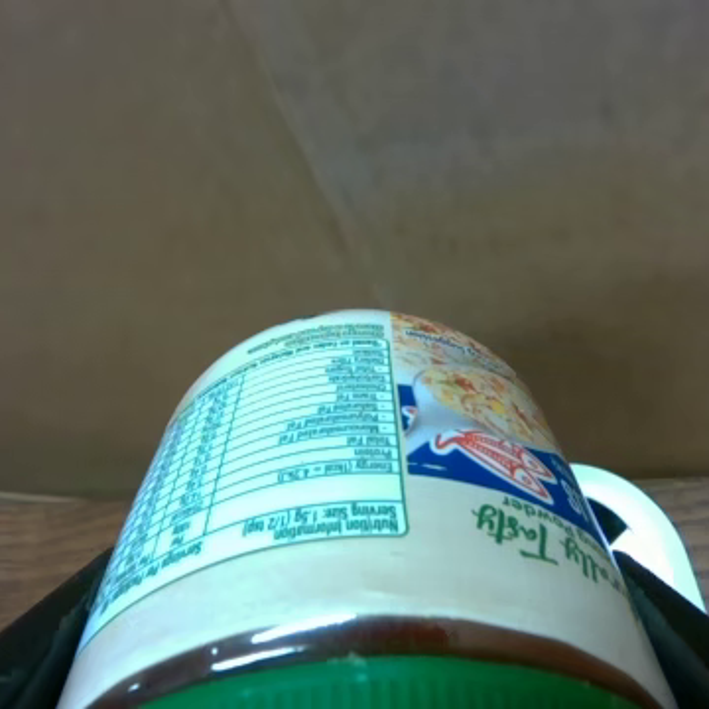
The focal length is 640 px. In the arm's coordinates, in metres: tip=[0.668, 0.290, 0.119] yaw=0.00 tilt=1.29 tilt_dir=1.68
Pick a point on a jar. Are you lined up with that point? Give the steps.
Jar: pixel (361, 564)
Spot straight below the gripper: (382, 586)
Offset right in the picture ~ 0.012 m (measured in the arm's xy plane; from this camera angle, the point appears left of the landing spot)
Offset up in the picture ~ -0.017 m (measured in the arm's xy plane; from this camera angle, the point appears above the landing spot)
Picture right, in the arm's axes = (cos(yaw), sin(yaw)) = (cos(0.00), sin(0.00)) = (1.000, 0.000)
Picture up, in the arm's axes = (-sin(yaw), cos(yaw)) = (0.000, 1.000)
Move = offset right * picture right + offset up * picture up = 0.012 * (1.000, 0.000) + (-0.017) * (0.000, 1.000) = (0.012, -0.017) m
Goal = tip + move = (0.668, 0.290) + (0.012, -0.017) = (0.680, 0.273) m
Length of the move = sqrt(0.012**2 + (-0.017)**2) = 0.021 m
Lined up (within 0.02 m)? 0.021 >= 0.02, so no
